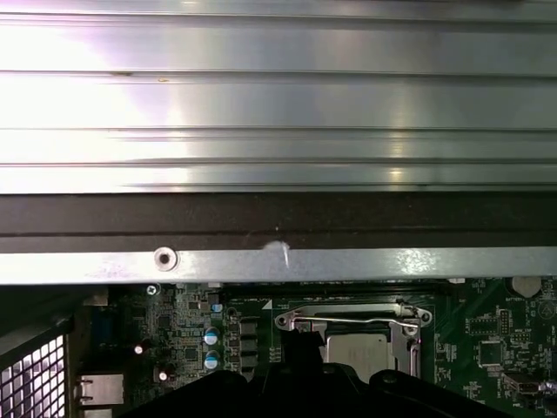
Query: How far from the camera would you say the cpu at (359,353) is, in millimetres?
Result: 215 mm
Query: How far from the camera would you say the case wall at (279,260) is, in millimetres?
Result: 72 mm
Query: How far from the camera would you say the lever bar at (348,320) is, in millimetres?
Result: 219 mm
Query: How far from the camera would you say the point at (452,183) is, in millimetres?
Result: 247 mm
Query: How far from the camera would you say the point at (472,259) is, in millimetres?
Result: 74 mm
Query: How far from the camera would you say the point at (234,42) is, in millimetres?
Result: 237 mm
